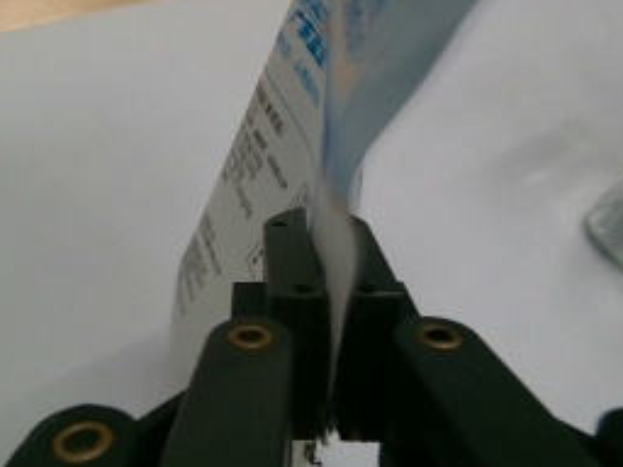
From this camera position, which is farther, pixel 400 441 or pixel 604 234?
pixel 604 234

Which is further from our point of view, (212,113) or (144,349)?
(212,113)

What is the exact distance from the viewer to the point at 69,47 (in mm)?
258

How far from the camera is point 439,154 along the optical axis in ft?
1.019

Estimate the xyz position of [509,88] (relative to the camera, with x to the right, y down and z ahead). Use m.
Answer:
(0.133, -0.098, 0.375)

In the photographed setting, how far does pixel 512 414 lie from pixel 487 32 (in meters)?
0.400

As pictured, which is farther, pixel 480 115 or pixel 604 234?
pixel 480 115

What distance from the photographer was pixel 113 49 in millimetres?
267

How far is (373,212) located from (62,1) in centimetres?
20.7

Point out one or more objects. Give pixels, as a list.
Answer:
- pouch [327,88]

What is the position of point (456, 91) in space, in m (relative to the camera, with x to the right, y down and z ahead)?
(0.092, -0.091, 0.352)

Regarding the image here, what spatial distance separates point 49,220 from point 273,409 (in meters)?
0.179

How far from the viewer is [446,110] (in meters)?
0.336

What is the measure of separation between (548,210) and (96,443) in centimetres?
30.7

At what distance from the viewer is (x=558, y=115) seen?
0.378 m

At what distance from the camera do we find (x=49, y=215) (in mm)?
205

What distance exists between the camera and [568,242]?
30.8 cm

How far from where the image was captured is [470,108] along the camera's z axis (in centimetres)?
34.7
